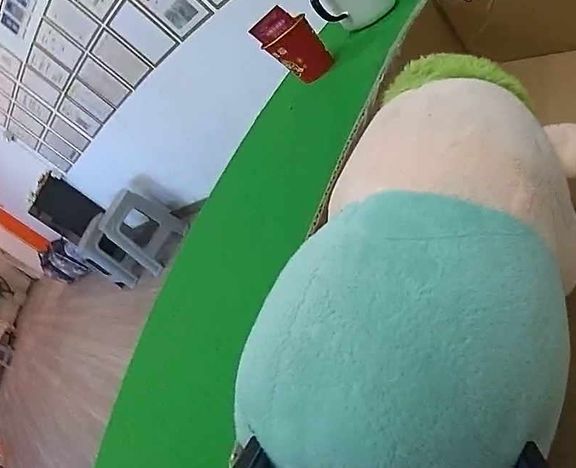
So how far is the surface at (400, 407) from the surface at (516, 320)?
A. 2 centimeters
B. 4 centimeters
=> B
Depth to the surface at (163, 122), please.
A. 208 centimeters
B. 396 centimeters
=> A
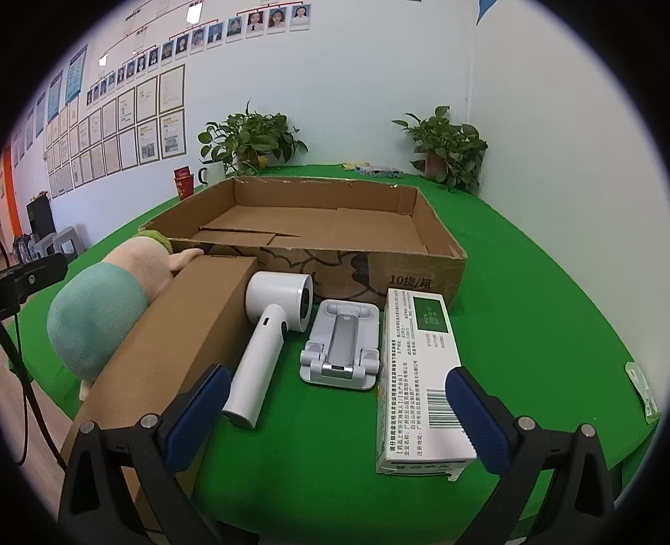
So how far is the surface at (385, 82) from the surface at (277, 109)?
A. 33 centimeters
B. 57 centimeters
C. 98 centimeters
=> B
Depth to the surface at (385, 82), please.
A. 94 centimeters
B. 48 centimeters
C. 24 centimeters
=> A
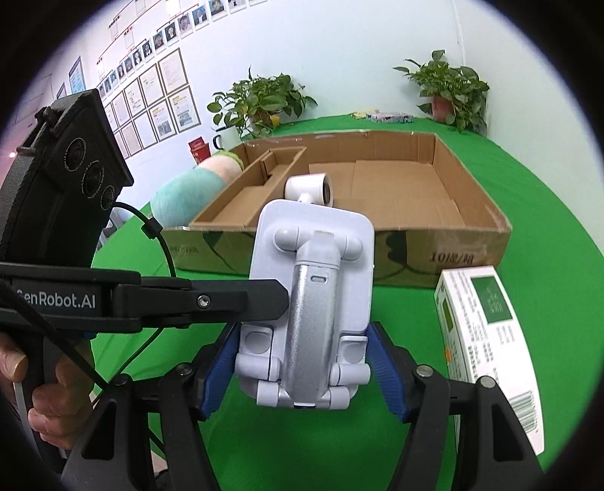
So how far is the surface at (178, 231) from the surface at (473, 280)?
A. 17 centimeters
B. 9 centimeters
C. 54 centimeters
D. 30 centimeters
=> D
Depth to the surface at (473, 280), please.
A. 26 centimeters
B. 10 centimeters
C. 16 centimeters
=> C
